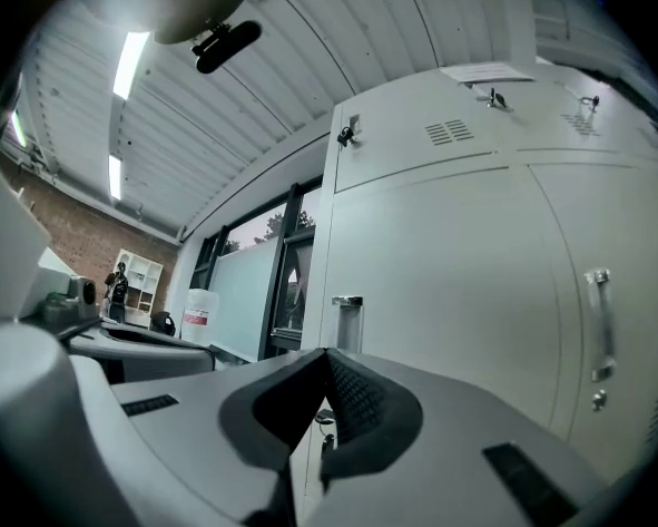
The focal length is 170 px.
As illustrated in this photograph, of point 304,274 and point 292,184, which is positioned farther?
point 292,184

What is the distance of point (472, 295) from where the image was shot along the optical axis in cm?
12.8

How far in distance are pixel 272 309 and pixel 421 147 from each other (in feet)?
4.208

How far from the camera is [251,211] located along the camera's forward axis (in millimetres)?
2249

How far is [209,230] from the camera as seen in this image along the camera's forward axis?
2.831 metres

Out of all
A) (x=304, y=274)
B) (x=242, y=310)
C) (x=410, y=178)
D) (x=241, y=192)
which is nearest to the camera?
(x=410, y=178)

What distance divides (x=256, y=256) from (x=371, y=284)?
1.820 meters

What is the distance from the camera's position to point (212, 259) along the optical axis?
7.952 feet

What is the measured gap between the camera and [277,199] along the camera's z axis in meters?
1.945

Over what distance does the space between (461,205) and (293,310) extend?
1.321 m

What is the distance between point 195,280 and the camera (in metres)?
2.745

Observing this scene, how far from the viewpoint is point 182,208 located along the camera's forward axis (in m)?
2.558

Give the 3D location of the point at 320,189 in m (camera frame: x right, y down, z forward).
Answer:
(-0.093, -0.764, 1.668)

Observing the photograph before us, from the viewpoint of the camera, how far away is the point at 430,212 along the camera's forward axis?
177mm

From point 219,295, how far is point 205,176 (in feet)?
5.562

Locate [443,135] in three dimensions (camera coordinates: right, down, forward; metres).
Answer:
(0.180, -0.203, 0.198)

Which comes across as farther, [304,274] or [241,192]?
[241,192]
